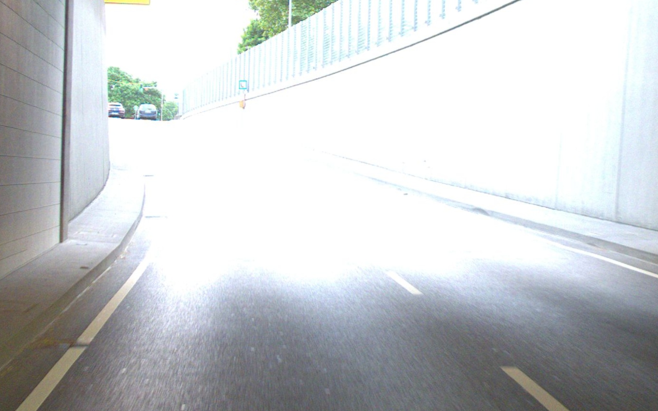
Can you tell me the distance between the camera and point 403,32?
2358 inches

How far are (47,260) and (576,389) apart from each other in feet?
33.2

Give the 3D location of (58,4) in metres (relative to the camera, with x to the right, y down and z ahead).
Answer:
(-3.30, -2.43, 20.02)

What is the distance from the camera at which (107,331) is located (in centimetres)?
1395

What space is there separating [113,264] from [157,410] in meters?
10.1

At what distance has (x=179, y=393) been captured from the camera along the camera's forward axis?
10339mm

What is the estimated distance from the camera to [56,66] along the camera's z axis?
20.1m

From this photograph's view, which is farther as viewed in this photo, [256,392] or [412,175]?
[412,175]

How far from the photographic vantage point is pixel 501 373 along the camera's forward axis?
11.5 m

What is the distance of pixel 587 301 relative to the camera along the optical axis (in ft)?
55.5

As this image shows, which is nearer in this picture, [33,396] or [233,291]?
[33,396]

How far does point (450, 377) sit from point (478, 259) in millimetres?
11638

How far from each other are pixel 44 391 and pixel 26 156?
23.2 ft

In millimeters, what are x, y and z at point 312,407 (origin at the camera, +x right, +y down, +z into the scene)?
(-99, 1216, 10038)

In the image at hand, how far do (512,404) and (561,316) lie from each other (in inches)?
210

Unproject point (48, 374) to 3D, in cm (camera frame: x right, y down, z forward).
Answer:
(-192, 115, 1130)

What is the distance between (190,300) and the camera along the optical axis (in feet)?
55.0

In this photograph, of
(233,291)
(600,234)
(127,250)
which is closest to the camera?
(233,291)

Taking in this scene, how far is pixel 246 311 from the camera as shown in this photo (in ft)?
50.7

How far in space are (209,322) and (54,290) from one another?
6.50 feet

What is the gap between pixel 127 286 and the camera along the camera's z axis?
1846 cm

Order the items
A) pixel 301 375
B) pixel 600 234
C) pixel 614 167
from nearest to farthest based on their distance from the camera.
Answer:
pixel 301 375, pixel 600 234, pixel 614 167

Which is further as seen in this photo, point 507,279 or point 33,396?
point 507,279
